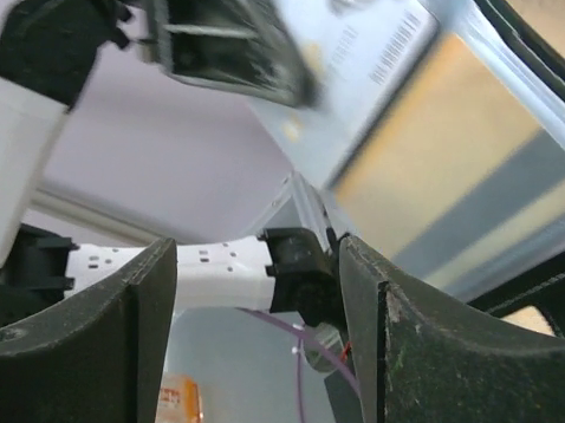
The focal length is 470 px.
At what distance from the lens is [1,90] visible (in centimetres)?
29.4

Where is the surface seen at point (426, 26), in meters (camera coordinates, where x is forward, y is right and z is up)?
(0.127, 0.039, 0.051)

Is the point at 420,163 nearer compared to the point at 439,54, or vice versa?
the point at 439,54

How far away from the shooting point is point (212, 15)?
0.643ft

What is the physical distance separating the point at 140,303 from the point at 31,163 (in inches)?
11.02

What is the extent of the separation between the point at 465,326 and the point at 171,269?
3.47 inches

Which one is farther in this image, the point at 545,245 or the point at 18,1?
the point at 18,1

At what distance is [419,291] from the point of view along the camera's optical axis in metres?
0.099

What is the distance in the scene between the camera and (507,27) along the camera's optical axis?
121 millimetres

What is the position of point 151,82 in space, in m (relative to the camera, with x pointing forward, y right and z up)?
(0.631, -0.182, 0.180)

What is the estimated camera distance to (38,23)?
277 millimetres

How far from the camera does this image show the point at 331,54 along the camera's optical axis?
0.157 metres

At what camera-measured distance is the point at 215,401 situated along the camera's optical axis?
28.80 inches

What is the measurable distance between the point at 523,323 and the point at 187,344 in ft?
2.035

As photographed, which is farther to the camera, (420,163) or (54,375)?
(420,163)

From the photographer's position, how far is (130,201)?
2.508 feet

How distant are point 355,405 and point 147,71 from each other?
494 millimetres
